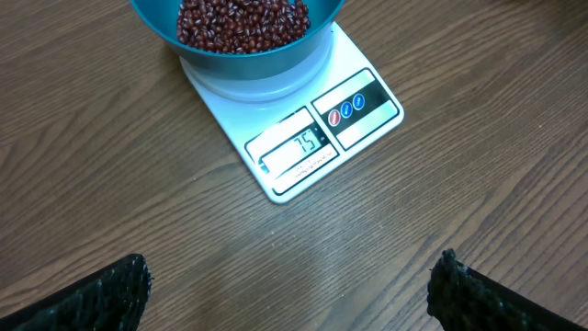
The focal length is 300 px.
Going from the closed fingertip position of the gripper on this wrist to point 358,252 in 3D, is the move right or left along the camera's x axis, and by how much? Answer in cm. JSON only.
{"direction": "right", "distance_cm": 5.7}

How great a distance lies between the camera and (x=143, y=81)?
0.301m

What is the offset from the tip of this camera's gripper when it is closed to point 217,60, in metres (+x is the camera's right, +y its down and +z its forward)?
(-0.052, -0.106, 0.107)

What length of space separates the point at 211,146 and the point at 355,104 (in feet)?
0.463

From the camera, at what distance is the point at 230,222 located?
26.7cm

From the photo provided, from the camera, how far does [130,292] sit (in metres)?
0.087

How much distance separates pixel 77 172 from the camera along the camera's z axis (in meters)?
0.276

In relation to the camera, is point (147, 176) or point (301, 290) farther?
point (147, 176)

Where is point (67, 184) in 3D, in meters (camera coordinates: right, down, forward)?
(-0.210, 0.017, 0.272)

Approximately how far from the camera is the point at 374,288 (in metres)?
0.256

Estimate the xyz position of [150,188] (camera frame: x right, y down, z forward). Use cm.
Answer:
(-13.3, 2.1, 27.3)

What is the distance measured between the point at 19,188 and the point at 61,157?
43 millimetres

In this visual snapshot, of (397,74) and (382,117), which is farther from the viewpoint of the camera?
(397,74)

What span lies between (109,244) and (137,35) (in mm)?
214

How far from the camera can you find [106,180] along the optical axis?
27.4 cm

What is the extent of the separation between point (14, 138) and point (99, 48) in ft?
0.391

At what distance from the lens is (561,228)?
27.2 cm

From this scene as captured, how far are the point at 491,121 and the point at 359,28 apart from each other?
0.548 ft

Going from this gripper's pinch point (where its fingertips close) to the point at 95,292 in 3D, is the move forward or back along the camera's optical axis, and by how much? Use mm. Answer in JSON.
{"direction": "back", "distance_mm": 24}

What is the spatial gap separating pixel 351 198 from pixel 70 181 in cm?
26.0

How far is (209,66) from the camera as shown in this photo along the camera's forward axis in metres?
0.222

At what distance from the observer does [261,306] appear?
0.250 m

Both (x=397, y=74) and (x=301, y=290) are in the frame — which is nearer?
(x=301, y=290)

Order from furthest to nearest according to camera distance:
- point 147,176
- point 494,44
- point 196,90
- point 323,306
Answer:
point 494,44 → point 196,90 → point 147,176 → point 323,306

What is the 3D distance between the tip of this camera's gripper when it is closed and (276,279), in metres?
0.173

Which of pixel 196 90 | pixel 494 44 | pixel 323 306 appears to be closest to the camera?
pixel 323 306

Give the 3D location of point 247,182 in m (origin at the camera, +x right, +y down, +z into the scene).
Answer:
(-0.044, 0.015, 0.277)
